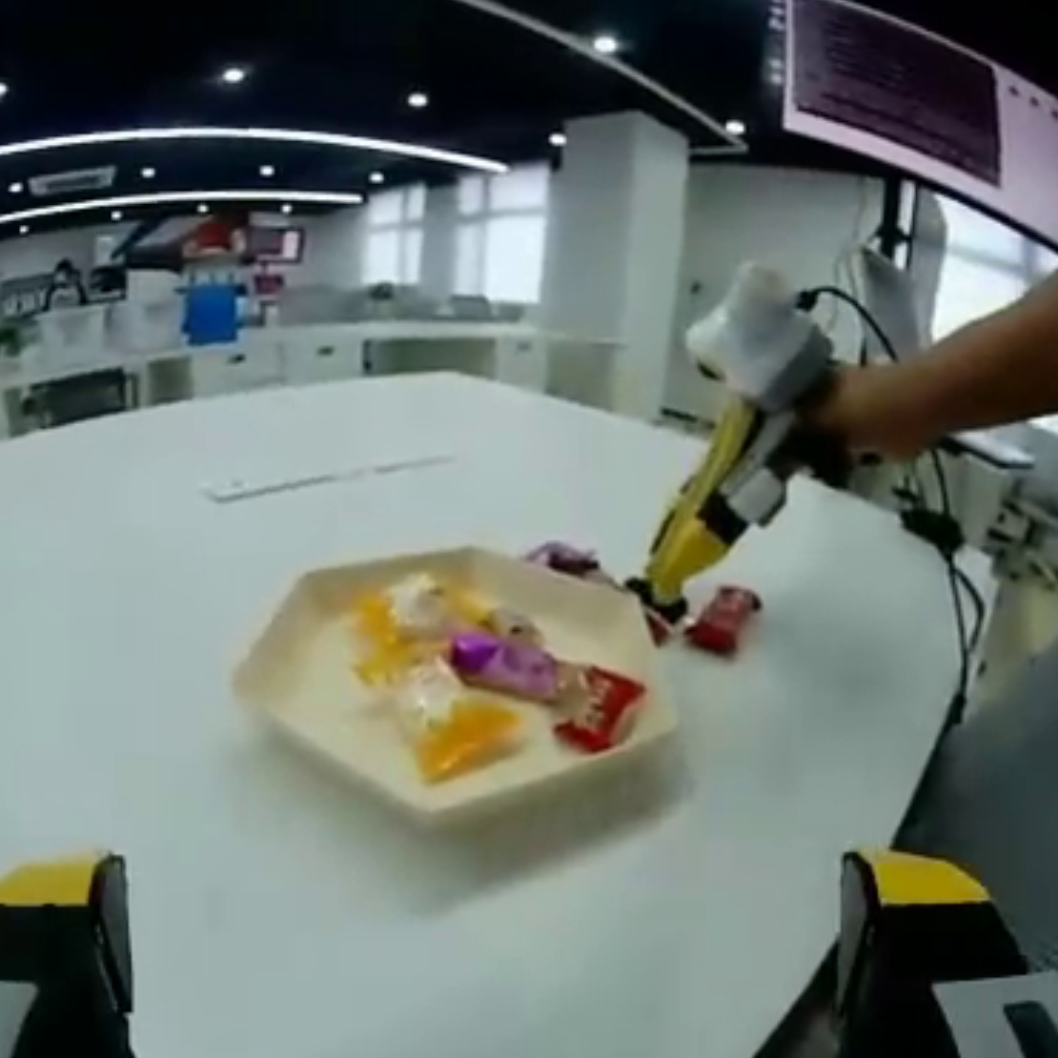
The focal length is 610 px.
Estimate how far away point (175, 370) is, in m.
2.293
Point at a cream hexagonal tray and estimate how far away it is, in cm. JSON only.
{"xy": [295, 676], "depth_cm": 30.3}
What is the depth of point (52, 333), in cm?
172.7
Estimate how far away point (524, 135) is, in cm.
420.4
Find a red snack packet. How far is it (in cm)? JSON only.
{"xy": [593, 724], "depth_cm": 27.6}
